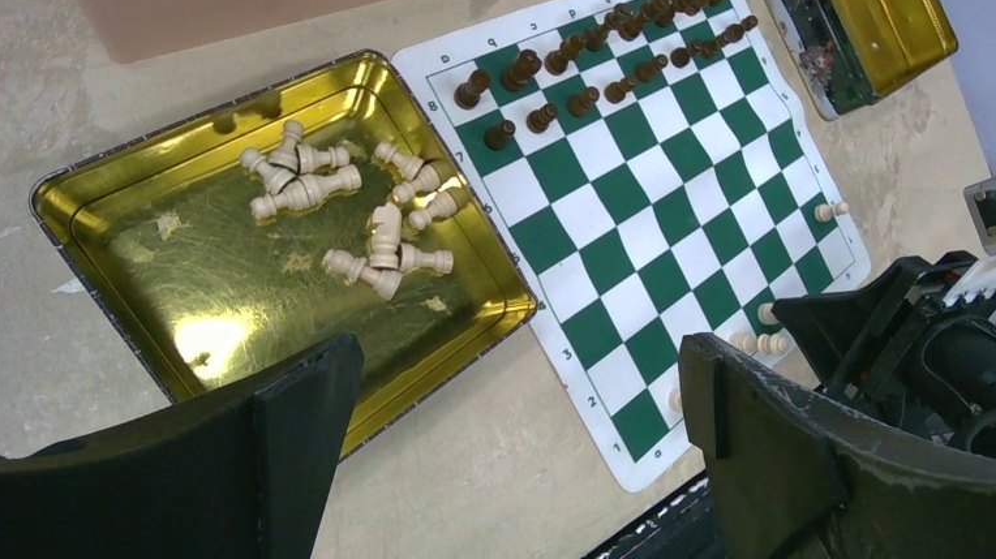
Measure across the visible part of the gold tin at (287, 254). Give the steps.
True size ~ 17.1 cm
Endpoints: (197, 116), (395, 418)
Apparent size = sqrt((395 - 197)**2 + (418 - 116)**2) = 361 px
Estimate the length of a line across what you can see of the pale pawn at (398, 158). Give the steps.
True size ~ 2.6 cm
Endpoints: (379, 145), (417, 171)
Apparent size = sqrt((417 - 379)**2 + (171 - 145)**2) = 46 px
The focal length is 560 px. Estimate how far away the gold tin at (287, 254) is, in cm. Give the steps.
Depth = focal length * true size / apparent size = 560 * 17.1 / 361 = 26.5 cm
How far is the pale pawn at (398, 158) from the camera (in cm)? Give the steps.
Depth = focal length * true size / apparent size = 560 * 2.6 / 46 = 31.7 cm
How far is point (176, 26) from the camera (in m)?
0.280
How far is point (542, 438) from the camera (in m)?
0.361
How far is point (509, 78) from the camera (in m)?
0.375
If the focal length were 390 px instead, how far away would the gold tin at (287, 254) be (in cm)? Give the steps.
Depth = focal length * true size / apparent size = 390 * 17.1 / 361 = 18.5 cm
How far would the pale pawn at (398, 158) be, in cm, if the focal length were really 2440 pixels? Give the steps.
Depth = focal length * true size / apparent size = 2440 * 2.6 / 46 = 137.9 cm
